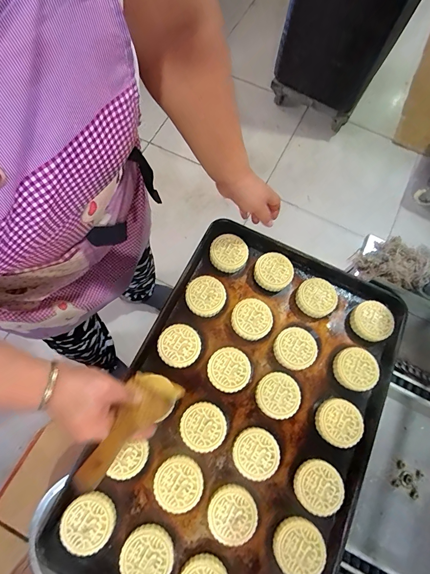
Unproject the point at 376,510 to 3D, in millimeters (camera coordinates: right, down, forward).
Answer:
(264, 365, 530)

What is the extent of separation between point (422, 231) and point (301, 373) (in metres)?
1.287

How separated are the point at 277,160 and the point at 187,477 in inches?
60.48

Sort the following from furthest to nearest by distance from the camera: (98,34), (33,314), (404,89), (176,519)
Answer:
(404,89), (33,314), (176,519), (98,34)

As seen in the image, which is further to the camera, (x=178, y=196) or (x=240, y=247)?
(x=178, y=196)

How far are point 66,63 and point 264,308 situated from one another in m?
0.453

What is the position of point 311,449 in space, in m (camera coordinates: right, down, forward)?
(0.157, 0.265, 0.529)

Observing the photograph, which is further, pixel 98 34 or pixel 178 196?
pixel 178 196

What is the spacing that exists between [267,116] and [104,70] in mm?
1665

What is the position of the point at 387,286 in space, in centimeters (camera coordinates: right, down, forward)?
(32.1, 0.0, 60.3)

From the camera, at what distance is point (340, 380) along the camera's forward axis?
558 mm

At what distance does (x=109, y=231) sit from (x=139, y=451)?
1.098 feet

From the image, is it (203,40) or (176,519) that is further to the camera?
(176,519)

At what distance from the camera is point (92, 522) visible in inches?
17.96

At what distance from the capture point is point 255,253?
63.4cm

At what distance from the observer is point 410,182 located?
1.518m

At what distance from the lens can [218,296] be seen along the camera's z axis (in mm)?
575

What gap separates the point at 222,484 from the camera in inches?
19.75

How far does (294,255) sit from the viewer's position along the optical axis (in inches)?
24.51

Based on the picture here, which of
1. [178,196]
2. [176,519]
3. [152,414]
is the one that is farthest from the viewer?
[178,196]

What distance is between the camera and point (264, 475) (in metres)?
0.491

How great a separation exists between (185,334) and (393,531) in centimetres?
45.8

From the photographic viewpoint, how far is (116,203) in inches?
19.13
